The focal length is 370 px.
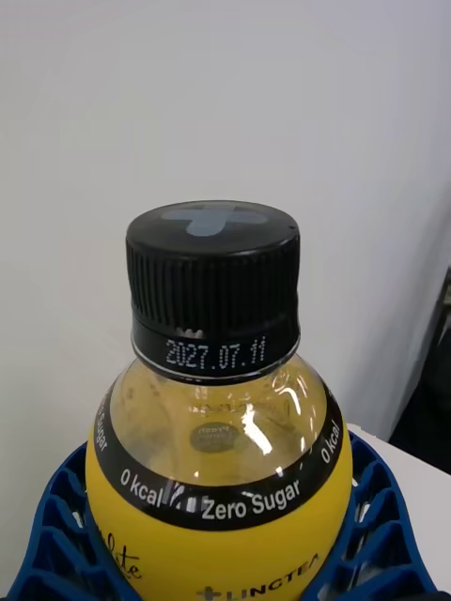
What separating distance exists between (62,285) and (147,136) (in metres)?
0.12

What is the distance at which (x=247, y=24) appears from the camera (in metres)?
0.29

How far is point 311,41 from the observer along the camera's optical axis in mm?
339

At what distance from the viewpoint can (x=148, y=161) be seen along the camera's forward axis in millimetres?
260

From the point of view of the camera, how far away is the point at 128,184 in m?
0.25

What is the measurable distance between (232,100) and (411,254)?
0.41 meters

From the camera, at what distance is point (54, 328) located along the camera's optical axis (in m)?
0.24

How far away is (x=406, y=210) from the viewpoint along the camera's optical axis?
0.52 meters

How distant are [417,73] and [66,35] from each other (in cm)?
42.2

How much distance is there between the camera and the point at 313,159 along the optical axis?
1.221ft

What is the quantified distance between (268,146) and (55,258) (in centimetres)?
20.9

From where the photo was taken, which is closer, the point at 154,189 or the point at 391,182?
the point at 154,189

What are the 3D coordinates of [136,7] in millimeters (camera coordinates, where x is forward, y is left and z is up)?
(239, 57, 193)

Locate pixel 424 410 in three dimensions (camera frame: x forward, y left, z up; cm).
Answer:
(96.7, -52.8, -28.6)

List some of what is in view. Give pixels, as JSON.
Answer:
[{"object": "PET bottle", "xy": [217, 440]}]

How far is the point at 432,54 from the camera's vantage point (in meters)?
0.46

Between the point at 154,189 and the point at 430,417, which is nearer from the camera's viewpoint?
the point at 154,189
